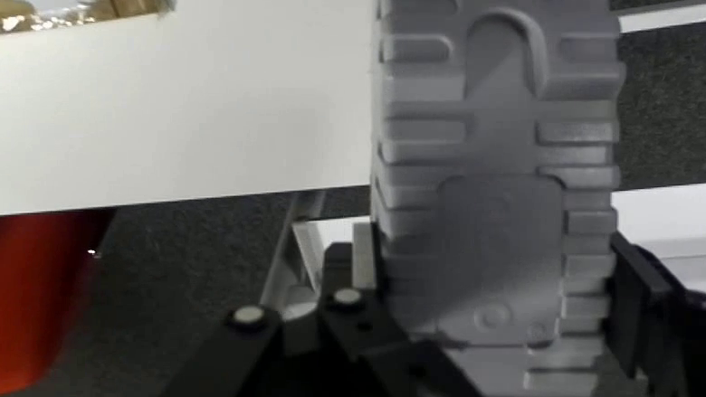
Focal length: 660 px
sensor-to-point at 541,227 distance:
14.3 cm
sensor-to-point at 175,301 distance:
162.8 cm
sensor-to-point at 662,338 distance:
12.7 cm
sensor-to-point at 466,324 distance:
14.8 cm
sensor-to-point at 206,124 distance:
36.6 cm
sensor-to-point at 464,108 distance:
13.9 cm
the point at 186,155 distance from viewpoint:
38.1 cm
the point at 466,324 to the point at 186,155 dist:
26.8 cm
